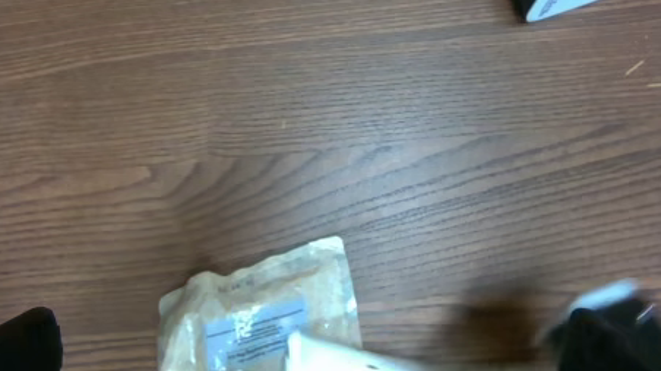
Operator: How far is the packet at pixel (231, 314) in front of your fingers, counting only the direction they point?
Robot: 18.3 centimeters
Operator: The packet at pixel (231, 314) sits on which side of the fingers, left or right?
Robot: left
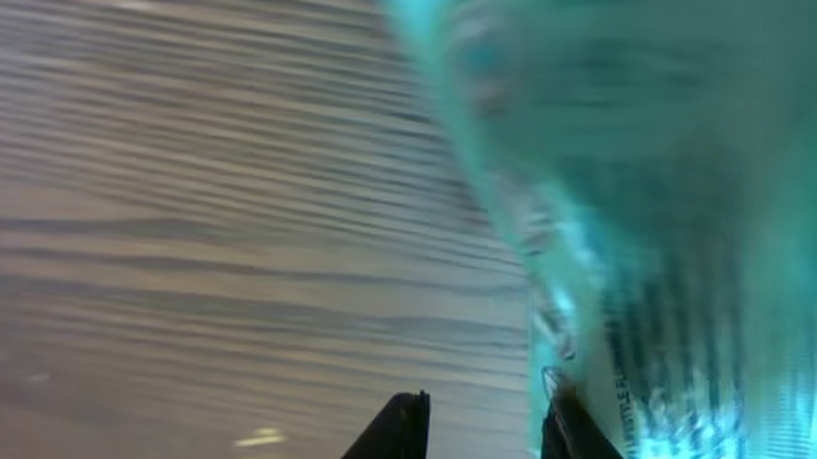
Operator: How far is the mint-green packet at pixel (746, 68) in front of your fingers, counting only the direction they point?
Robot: 0.8 centimeters
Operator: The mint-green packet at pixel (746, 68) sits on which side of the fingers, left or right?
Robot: right
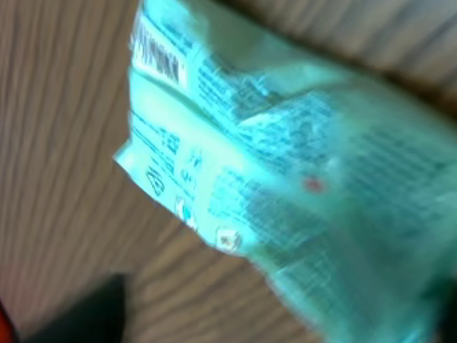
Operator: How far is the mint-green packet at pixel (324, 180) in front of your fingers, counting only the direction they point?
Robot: 2.0 centimeters
